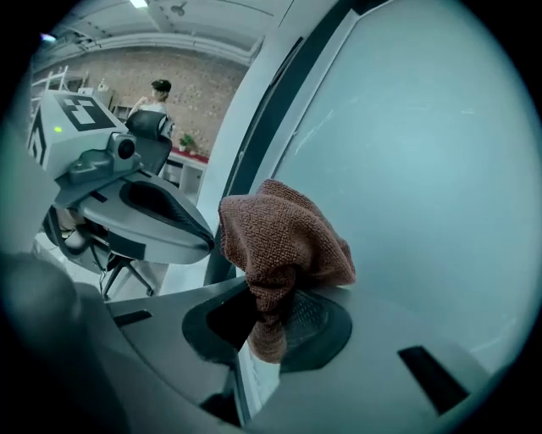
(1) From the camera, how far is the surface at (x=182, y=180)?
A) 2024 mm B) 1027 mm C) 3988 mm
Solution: A
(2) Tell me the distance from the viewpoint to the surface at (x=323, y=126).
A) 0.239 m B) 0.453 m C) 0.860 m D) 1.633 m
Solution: A
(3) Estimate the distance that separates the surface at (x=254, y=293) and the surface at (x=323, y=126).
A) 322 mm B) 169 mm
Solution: A
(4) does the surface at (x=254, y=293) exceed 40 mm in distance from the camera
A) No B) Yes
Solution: B
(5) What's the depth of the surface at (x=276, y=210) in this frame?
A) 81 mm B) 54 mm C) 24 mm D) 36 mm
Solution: A
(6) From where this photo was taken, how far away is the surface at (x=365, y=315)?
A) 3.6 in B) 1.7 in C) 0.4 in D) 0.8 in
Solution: A
